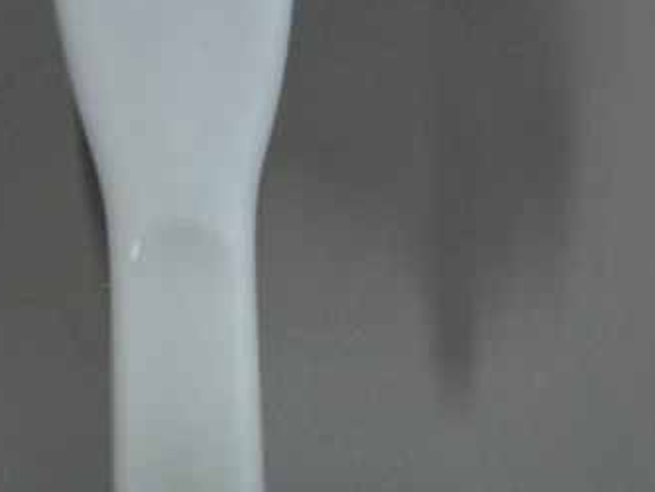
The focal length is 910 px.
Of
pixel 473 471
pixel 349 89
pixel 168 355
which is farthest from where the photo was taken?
pixel 473 471

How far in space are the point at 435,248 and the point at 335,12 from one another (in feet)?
0.188

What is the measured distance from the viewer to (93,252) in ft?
0.646

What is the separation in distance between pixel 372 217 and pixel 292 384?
0.142 feet

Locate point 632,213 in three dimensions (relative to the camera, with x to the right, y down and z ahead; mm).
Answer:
(70, -7, 215)

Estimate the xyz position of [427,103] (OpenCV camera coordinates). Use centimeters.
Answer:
(2.2, -3.1, 20.1)

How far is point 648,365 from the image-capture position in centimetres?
22.5

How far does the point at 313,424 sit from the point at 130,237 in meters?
0.091

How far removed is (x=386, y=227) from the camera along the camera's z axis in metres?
0.206

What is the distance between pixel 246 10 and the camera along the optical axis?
0.137 metres

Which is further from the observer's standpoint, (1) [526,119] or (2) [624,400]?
(2) [624,400]

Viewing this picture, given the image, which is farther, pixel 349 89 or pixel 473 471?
pixel 473 471

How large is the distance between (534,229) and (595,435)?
55 millimetres

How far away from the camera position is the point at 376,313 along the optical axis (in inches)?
8.29

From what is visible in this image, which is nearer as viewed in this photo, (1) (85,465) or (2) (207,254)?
(2) (207,254)

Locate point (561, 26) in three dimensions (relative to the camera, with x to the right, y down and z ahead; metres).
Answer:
(0.051, -0.048, 0.202)

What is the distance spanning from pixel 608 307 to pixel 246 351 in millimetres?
109

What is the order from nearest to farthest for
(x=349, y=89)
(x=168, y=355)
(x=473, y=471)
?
1. (x=168, y=355)
2. (x=349, y=89)
3. (x=473, y=471)

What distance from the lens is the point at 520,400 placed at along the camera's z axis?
221 mm

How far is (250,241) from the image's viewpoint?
14.5 centimetres

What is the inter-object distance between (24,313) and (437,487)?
0.107 metres

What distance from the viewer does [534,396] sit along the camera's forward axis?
0.222 metres

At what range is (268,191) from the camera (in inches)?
7.87
